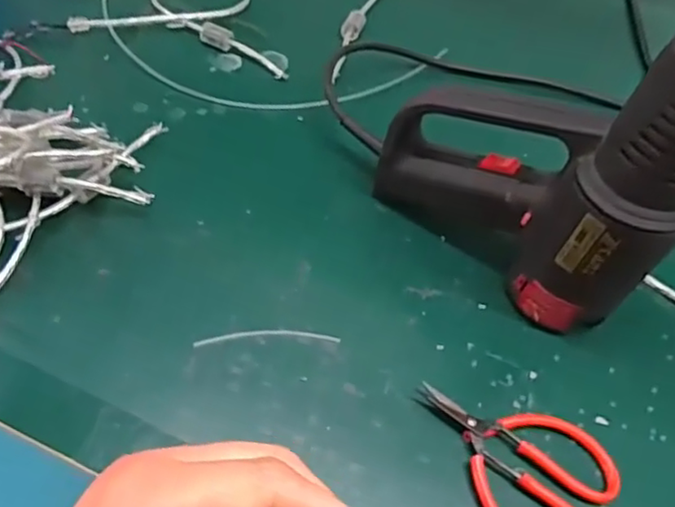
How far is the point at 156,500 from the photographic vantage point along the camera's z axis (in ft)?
0.51

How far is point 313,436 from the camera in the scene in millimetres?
353

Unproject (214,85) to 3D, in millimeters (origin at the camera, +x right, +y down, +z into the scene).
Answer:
(-102, -132, 527)

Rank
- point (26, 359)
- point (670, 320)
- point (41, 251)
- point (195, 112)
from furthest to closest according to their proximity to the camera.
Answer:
point (195, 112) → point (670, 320) → point (41, 251) → point (26, 359)

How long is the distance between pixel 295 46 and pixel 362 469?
1.206 feet

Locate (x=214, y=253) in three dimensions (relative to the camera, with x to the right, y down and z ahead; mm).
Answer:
(-85, 1, 425)

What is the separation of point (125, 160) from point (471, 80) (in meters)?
0.30

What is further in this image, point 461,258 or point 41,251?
point 461,258

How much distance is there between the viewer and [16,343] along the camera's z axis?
14.14 inches

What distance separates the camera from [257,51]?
54.5cm

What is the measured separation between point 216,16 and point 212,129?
12.4 centimetres

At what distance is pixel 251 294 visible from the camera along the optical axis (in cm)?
40.8

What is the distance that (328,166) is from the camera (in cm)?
48.9

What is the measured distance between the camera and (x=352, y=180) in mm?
483

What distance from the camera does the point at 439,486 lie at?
1.133ft

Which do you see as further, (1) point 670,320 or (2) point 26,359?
(1) point 670,320

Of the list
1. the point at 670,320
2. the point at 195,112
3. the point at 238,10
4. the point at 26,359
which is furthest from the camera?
the point at 238,10

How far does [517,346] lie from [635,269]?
8.1 cm

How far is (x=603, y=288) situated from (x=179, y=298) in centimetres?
25.9

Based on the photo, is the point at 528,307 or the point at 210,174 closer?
the point at 528,307

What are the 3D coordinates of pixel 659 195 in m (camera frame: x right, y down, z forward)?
(0.158, -0.026, 0.334)

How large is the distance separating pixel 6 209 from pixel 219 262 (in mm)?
148

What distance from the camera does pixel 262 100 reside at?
526 mm
